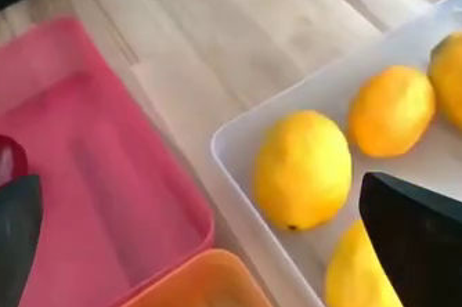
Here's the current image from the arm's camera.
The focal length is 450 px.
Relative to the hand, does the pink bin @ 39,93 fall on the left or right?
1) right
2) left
2
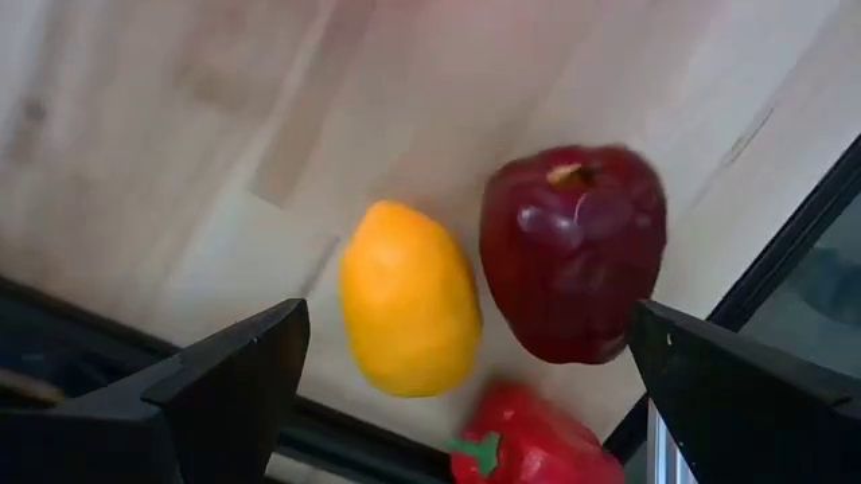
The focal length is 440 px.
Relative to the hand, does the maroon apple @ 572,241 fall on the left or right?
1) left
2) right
2
